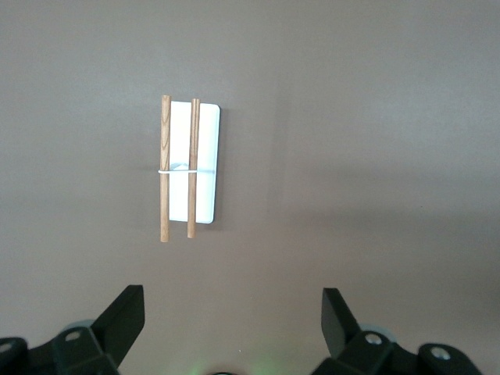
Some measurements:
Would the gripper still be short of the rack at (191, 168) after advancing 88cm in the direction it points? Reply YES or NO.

NO

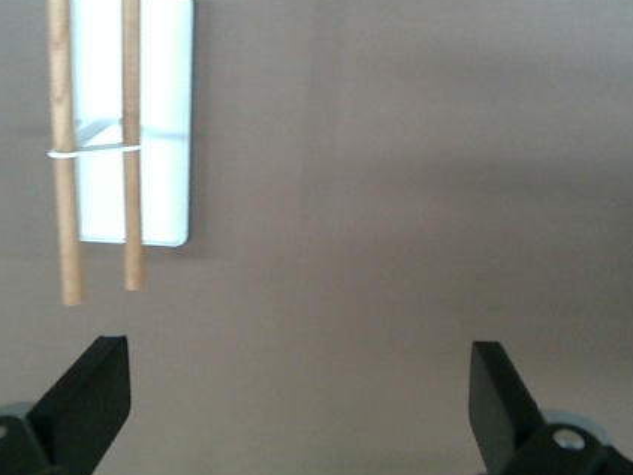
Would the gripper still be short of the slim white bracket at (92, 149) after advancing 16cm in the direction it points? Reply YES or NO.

YES

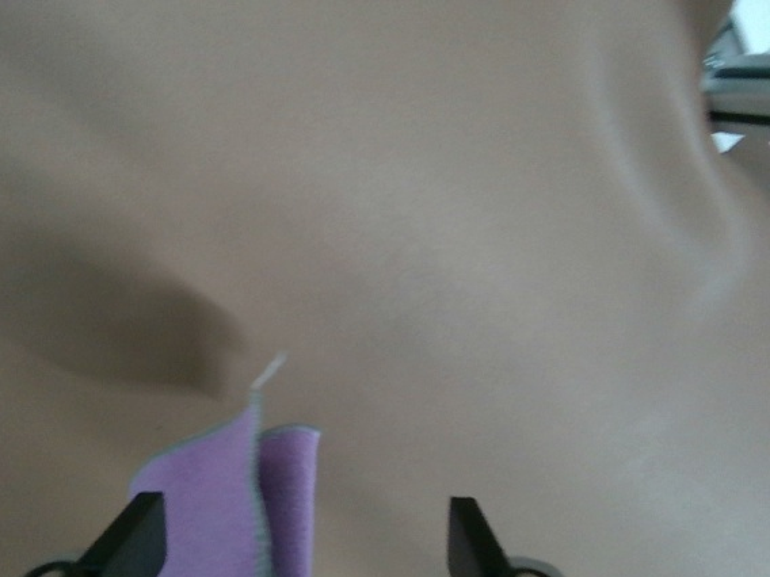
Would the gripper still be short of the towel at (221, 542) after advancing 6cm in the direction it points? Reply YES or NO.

NO

